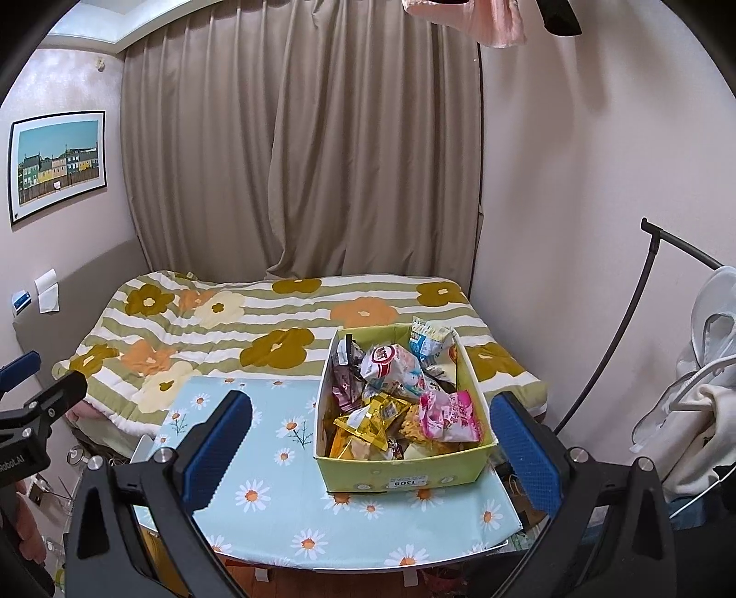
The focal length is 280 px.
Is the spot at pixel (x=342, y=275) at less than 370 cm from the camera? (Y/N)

Y

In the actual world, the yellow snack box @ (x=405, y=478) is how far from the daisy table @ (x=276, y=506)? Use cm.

Approximately 21.7 cm.

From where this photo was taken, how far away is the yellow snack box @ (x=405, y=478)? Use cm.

Looks like 33.8 cm.

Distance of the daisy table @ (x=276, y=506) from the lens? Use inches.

14.2 in from the camera.

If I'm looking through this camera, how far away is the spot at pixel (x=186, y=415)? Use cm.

Somewhere near 51.1 cm.

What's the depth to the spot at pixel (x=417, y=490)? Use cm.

Close to 37.6 cm.

